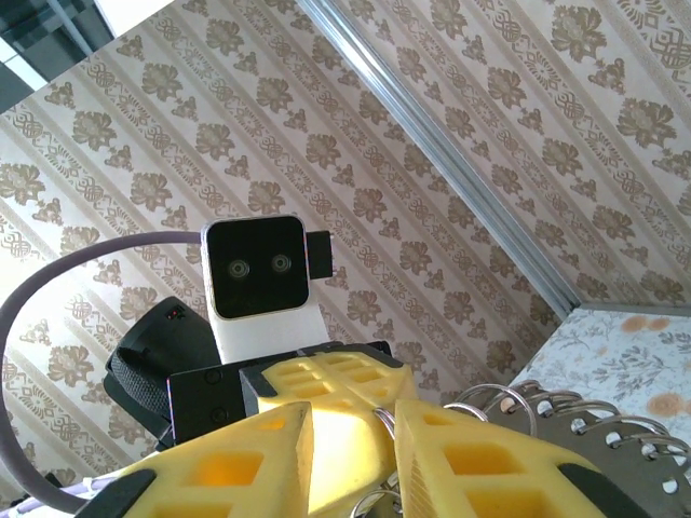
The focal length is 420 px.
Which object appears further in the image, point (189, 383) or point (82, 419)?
point (82, 419)

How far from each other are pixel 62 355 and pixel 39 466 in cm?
17.6

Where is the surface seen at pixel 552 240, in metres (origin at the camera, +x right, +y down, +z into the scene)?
(0.390, -0.036, 0.804)

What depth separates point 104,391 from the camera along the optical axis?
69.1 cm

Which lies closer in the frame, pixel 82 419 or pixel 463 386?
pixel 82 419

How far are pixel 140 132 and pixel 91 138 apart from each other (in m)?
0.079

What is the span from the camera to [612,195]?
24.38 inches

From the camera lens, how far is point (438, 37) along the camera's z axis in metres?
0.654

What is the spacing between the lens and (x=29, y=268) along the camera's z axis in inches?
26.53

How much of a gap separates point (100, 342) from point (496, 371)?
736mm

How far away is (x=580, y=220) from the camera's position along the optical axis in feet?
2.320

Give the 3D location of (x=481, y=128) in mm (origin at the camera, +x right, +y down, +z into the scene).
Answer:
(231, -226, 732)

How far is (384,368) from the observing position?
141mm

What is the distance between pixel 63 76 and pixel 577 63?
2.570ft

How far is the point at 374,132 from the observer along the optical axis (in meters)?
0.825

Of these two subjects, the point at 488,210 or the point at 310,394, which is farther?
the point at 488,210

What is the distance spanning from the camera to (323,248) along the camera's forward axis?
0.196 metres

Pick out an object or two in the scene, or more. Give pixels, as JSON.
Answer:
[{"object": "keyring", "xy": [387, 422]}]
